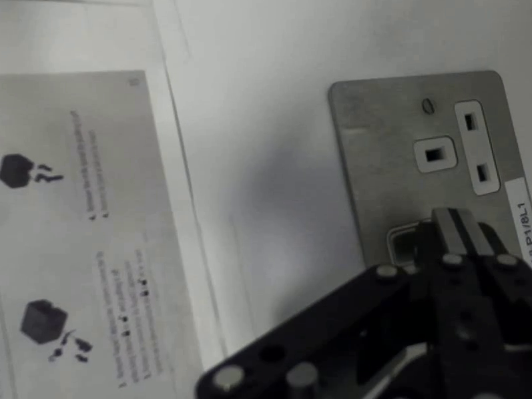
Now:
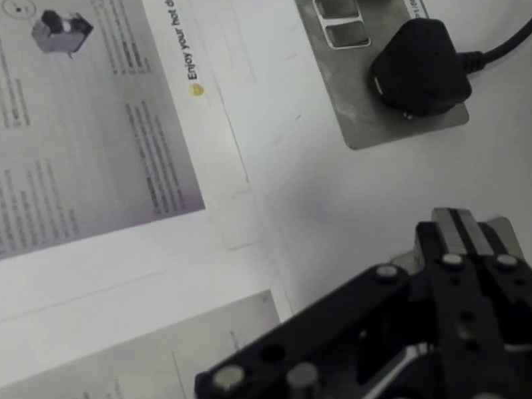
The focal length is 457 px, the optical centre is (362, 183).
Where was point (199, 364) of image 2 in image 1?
[14, 144]
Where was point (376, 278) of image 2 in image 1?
on the gripper
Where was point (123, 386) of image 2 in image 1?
out of view
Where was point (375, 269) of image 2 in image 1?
on the gripper
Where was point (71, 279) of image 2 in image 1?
out of view
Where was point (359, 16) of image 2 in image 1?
out of view
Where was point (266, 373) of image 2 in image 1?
on the gripper
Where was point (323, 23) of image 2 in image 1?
out of view
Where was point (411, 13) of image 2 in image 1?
out of view
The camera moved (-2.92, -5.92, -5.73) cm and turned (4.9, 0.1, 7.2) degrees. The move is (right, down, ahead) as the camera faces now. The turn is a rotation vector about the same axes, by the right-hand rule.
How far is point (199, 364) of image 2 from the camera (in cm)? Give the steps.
Match in image 1: (14, 144)
Lens distortion: small
Without the rotation = (14, 144) rotated by (-4.9, -0.1, -7.2) degrees = (13, 227)
Disparity in x = 13 − 199 = -186 px
Pixels from centre = 13 − 362 = -349 px
Depth = (focal length × move right − pixels from centre × move ahead) / disparity = (457 × (-2.92) − (-349) × (-5.73)) / (-186) = (-1334.44 − 1999.77) / (-186) = -3334.21 / (-186) = 17.9 cm
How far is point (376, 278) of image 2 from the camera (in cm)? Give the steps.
Match in image 1: it moves with the camera, so can't triangulate
Estimated depth ≈ 11.8 cm
